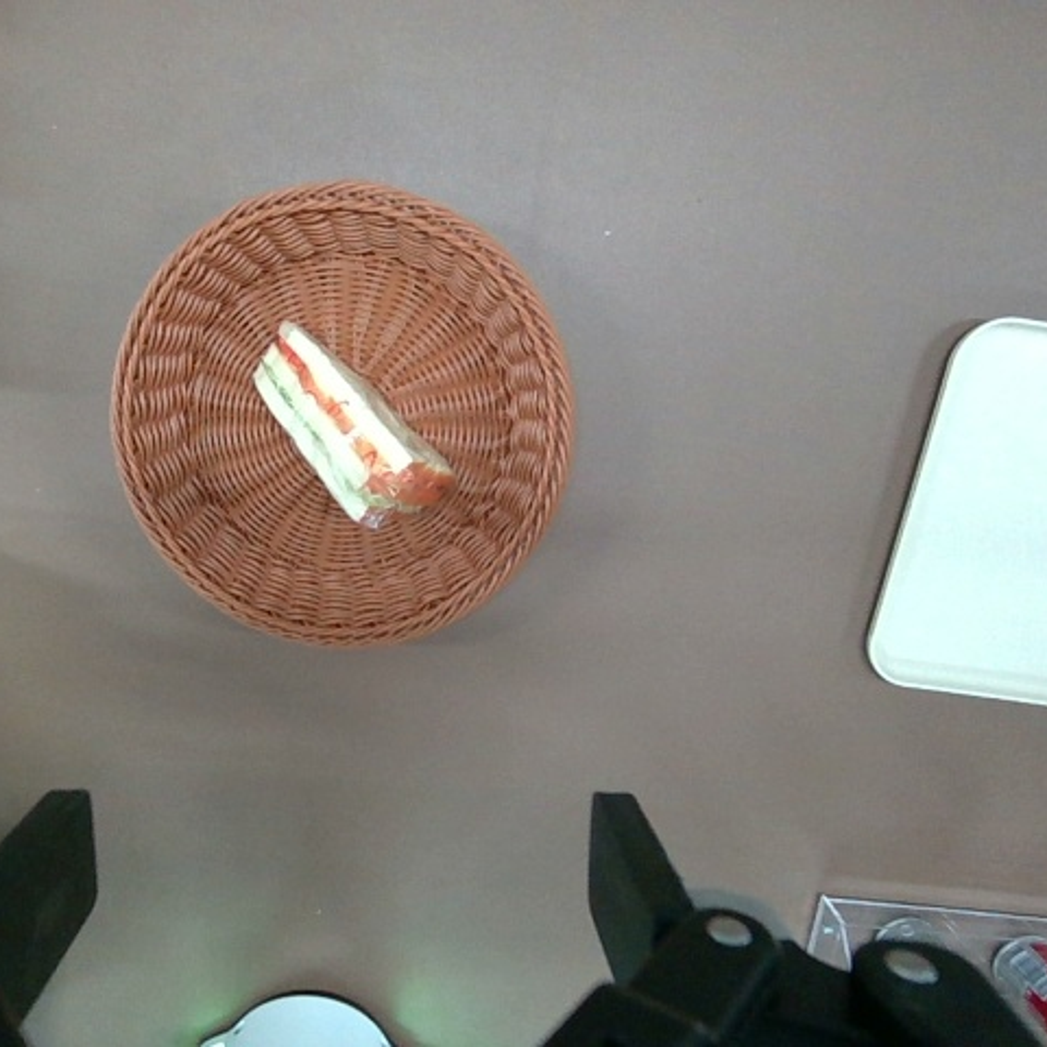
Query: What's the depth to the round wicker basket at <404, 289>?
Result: 21.7 in
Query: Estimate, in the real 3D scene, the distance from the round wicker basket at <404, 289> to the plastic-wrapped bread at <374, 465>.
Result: 5.9 in
